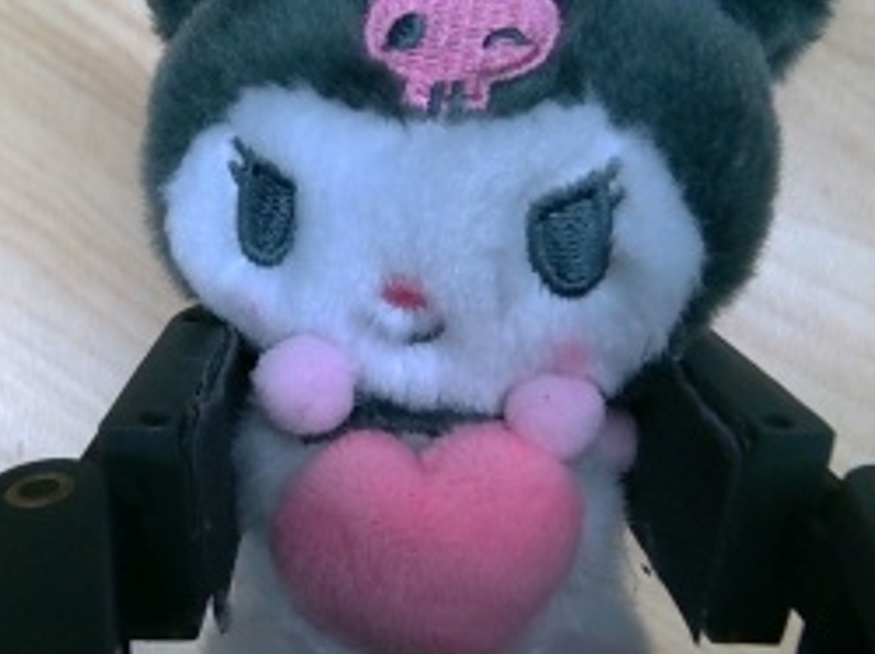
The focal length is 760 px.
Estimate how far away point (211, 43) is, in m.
0.071
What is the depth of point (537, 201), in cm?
6.7
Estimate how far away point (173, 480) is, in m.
0.071
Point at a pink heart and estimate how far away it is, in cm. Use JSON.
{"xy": [425, 540], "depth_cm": 7.1}
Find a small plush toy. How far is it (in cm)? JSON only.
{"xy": [463, 138], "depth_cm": 6.7}
